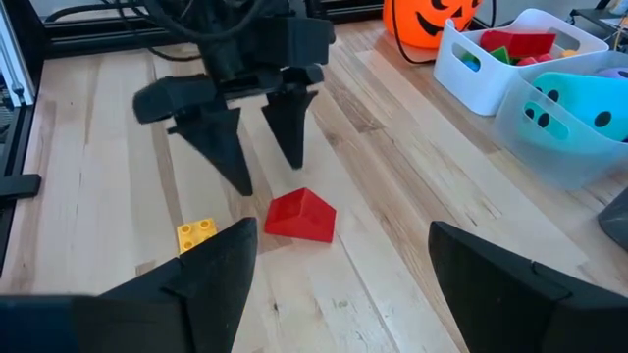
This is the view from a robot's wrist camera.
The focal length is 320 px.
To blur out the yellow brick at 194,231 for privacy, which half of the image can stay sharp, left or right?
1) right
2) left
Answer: 1) right
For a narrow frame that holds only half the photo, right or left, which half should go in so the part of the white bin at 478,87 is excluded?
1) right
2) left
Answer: 2) left
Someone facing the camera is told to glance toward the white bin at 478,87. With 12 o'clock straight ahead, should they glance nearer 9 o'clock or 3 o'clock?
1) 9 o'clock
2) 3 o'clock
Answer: 1) 9 o'clock
